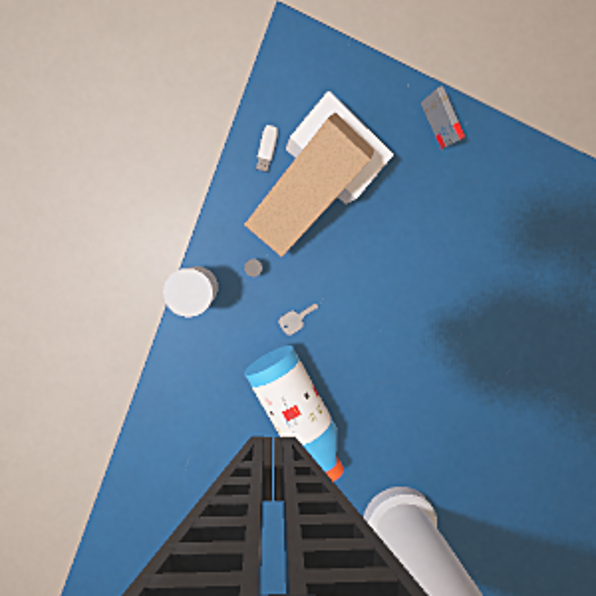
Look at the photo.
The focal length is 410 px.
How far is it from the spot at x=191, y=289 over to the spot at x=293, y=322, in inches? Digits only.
5.2
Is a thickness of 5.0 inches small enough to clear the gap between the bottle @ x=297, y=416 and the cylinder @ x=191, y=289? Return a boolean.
False
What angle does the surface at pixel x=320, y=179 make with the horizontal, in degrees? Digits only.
33
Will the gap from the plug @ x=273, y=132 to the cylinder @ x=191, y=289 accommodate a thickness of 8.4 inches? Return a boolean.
False
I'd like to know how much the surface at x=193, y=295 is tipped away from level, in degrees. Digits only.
0
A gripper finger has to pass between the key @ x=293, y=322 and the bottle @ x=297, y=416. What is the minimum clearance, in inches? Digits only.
0.6
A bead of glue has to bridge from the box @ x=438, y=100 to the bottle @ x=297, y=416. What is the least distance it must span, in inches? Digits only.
10.9
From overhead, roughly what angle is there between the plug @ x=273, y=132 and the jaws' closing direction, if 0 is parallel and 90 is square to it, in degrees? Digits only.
76
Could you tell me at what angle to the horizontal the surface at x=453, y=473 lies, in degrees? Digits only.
0
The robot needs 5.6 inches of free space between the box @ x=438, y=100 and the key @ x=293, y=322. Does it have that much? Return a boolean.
True
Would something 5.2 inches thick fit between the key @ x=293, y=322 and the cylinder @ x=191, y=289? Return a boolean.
False
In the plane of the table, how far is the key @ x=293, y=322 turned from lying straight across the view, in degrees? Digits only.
33
